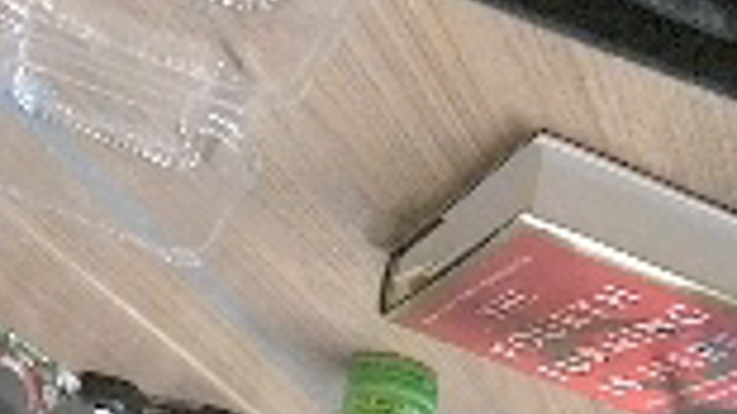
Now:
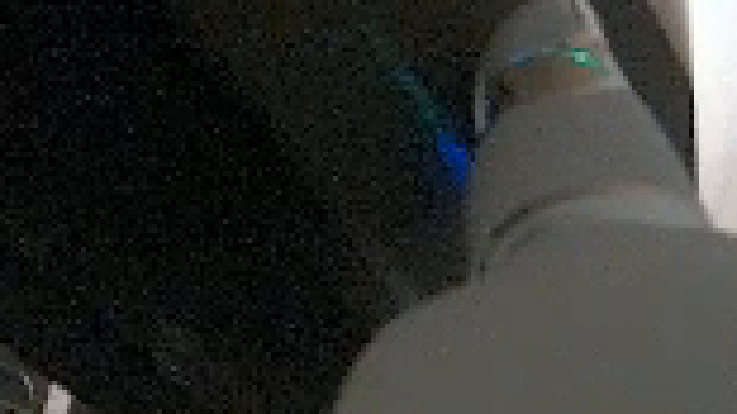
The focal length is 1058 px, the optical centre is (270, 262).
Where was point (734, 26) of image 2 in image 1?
out of view
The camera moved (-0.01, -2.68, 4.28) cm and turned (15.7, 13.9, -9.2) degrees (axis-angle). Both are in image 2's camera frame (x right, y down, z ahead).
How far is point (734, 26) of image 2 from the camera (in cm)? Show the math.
Match in image 1: out of view, so can't triangulate
Depth by eye ≈ 21.9 cm
